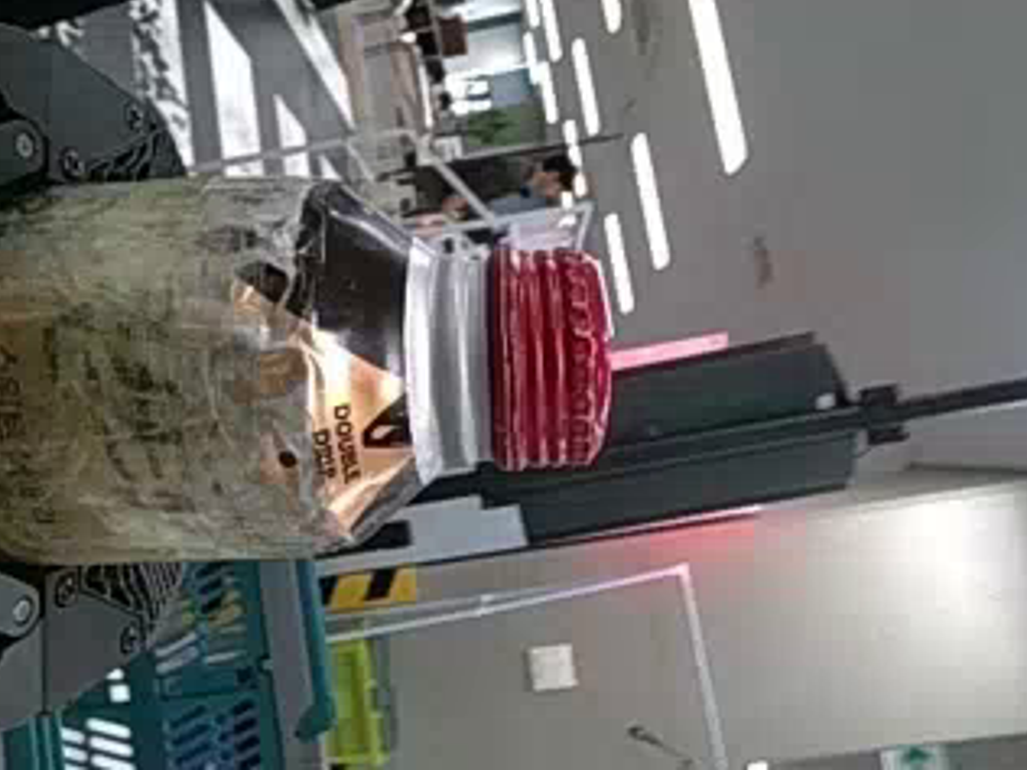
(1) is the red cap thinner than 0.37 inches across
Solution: no
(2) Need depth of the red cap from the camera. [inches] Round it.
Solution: I'd say 5 inches.
